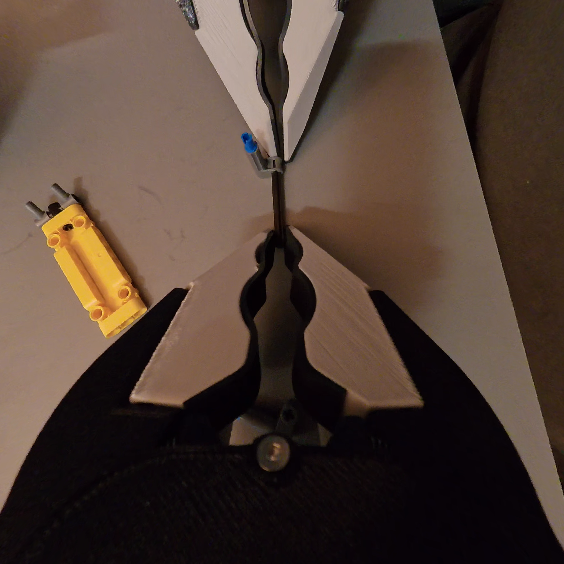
> How far into the scene is the grey table near (96, 93), counting from the camera? A rough figure will do.
Close to 177 millimeters.
> i need the depth for the thin black axle near (277, 201)
A rough figure will do.
About 151 millimeters from the camera.
> What distance separates the point at (60, 155) from the camera? A rough figure will do.
Around 171 millimeters.
> Where along the depth axis is the yellow studded brick near (92, 274), counting from the camera? A rough figure will do.
Depth: 156 millimeters.
> If I drew a straight line from the yellow studded brick near (92, 274) to the point at (398, 80), how long would it be? A rough figure will do.
About 198 millimeters.
> Give me the depth of the point at (398, 80). A rough figure will do.
162 millimeters from the camera.
> Please tell me the depth of the point at (55, 188) as seen from the camera. A rough figure will do.
154 millimeters, roughly.
